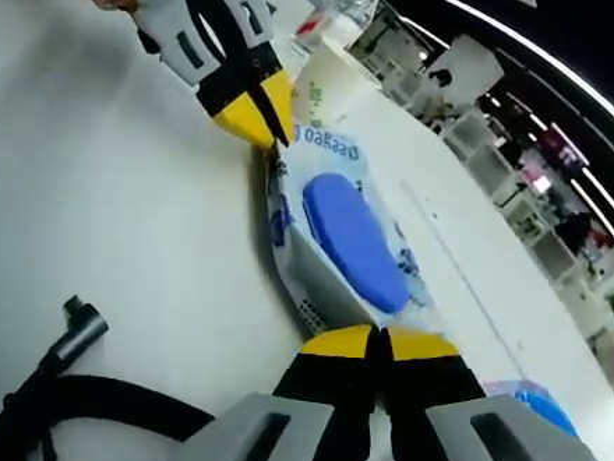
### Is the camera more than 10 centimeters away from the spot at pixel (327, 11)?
yes

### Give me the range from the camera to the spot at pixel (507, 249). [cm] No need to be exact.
51 centimeters from the camera.

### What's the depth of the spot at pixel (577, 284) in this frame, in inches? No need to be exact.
The camera is 74 inches from the spot at pixel (577, 284).

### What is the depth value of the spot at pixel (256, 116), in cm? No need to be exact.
Maybe 17 centimeters.

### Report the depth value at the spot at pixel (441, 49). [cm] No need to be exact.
It's roughly 403 centimeters from the lens.

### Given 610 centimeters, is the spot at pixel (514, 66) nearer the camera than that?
yes

